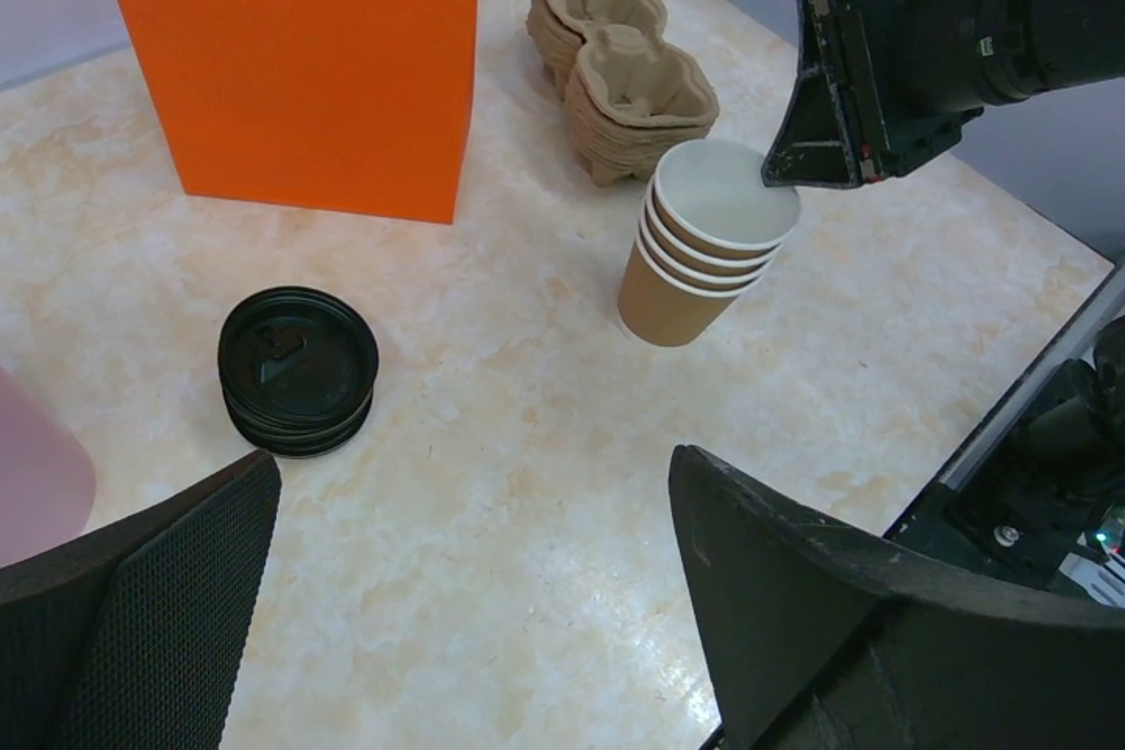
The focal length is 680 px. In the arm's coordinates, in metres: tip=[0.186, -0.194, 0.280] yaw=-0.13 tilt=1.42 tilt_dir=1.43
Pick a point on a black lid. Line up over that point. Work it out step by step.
Black lid: pixel (299, 352)
Going straight down, the gripper lands at: (430, 658)
Gap right in the image ~ -0.087 m
Gap up in the image ~ 0.164 m
Image right, in the arm's axes = (cos(yaw), sin(yaw)) = (cos(-0.13), sin(-0.13)) = (0.992, -0.130)
Image up, in the arm's axes = (-sin(yaw), cos(yaw)) = (0.130, 0.992)
Move = gap right * image right + gap up * image up = -0.087 * (0.992, -0.130) + 0.164 * (0.130, 0.992) = (-0.065, 0.174) m
Goal = tip + move = (0.186, -0.194) + (-0.065, 0.174) = (0.121, -0.020) m
Distance to move = sqrt((-0.065)**2 + 0.174**2) = 0.186 m
Lined up already (within 0.02 m)? 0.186 >= 0.02, so no
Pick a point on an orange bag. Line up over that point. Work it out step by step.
Orange bag: pixel (313, 92)
Going straight down, the gripper lands at: (430, 658)
Gap right in the image ~ -0.090 m
Gap up in the image ~ 0.321 m
Image right, in the arm's axes = (cos(yaw), sin(yaw)) = (cos(-0.13), sin(-0.13)) = (0.992, -0.130)
Image up, in the arm's axes = (-sin(yaw), cos(yaw)) = (0.130, 0.992)
Move = gap right * image right + gap up * image up = -0.090 * (0.992, -0.130) + 0.321 * (0.130, 0.992) = (-0.048, 0.330) m
Goal = tip + move = (0.186, -0.194) + (-0.048, 0.330) = (0.138, 0.136) m
Distance to move = sqrt((-0.048)**2 + 0.330**2) = 0.333 m
Lined up already (within 0.02 m)? 0.333 >= 0.02, so no
